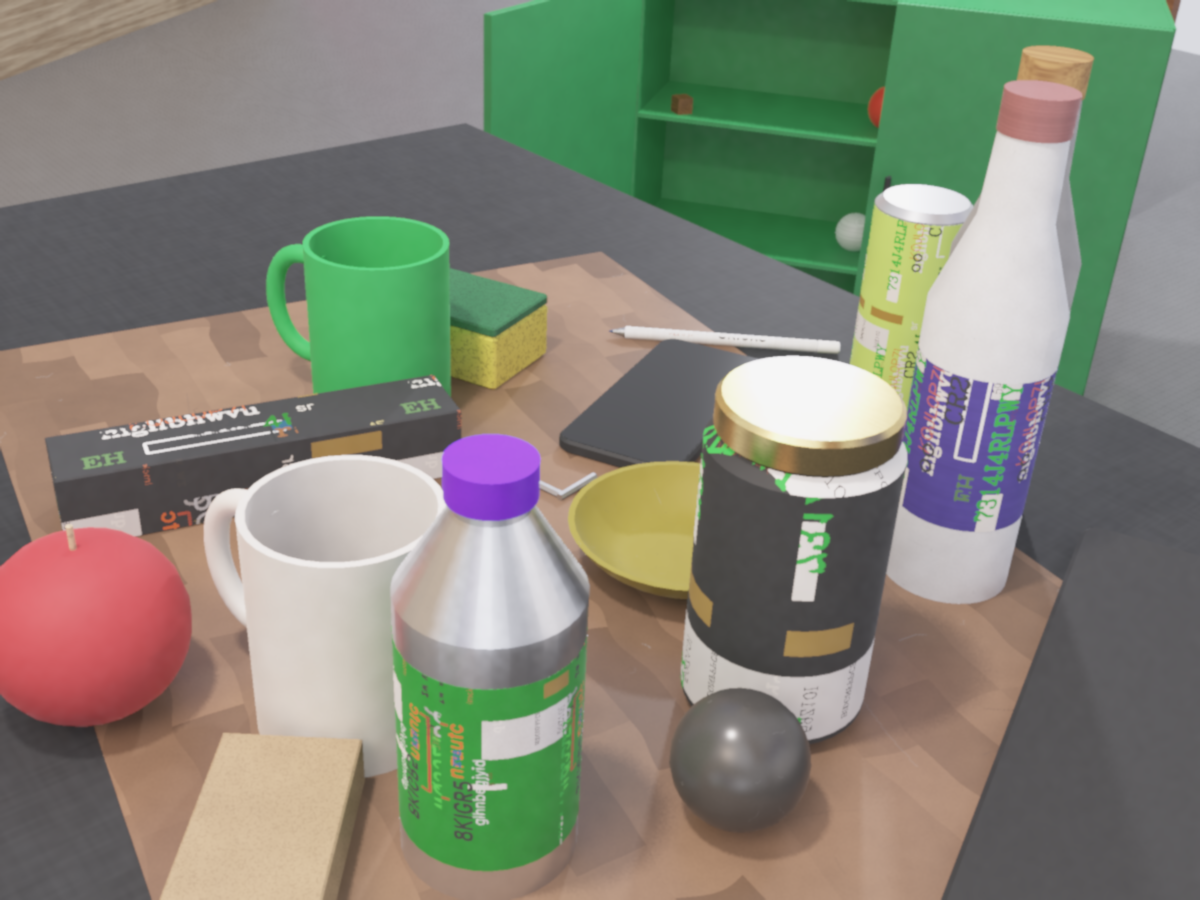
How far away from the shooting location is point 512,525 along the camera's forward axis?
40.9cm

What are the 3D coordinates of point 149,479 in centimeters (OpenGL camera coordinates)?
(-21.1, -1.4, -62.9)

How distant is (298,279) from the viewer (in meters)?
0.916

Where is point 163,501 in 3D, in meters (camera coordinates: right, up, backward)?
(-0.207, -0.024, -0.638)

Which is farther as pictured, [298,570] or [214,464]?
[214,464]

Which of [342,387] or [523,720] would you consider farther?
[342,387]

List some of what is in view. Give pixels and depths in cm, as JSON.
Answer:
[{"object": "mug", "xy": [318, 605], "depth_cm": 46.8}, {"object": "jar", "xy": [794, 536], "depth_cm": 47.7}]

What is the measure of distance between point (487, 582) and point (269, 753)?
0.138 m

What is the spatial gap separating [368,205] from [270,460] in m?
0.442

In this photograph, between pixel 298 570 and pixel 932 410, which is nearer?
pixel 298 570

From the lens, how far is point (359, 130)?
363.6 cm

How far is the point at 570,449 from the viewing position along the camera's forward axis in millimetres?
725

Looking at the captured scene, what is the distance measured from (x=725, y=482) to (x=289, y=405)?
28.5 centimetres

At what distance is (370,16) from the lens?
480.8cm

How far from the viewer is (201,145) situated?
3465 millimetres

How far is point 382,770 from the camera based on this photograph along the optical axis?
51.1 centimetres

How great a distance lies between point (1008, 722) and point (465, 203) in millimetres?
654

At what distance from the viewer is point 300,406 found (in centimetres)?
68.1
